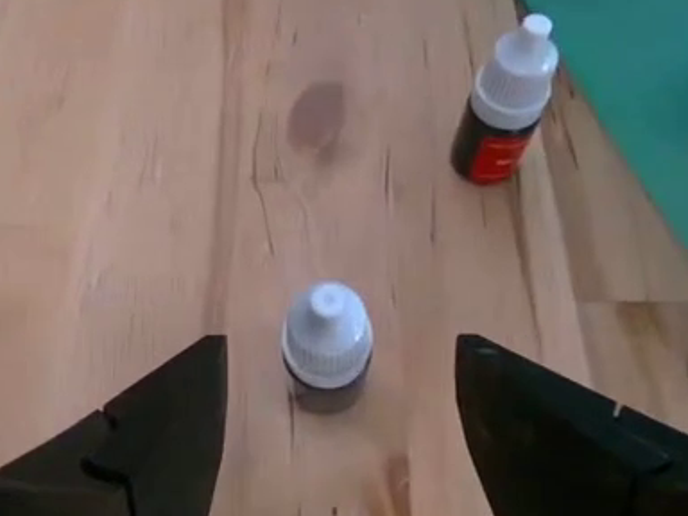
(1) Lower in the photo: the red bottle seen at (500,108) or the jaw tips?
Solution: The jaw tips are lower in the photo.
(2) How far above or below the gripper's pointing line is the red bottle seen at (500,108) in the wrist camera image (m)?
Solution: Move 0.040 meters up.
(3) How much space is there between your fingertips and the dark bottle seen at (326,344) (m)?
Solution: About 0.008 meters.
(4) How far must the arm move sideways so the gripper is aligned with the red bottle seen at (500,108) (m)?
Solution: Should be 0.039 meters right.
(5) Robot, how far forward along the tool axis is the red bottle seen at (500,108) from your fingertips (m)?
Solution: About 0.048 meters.
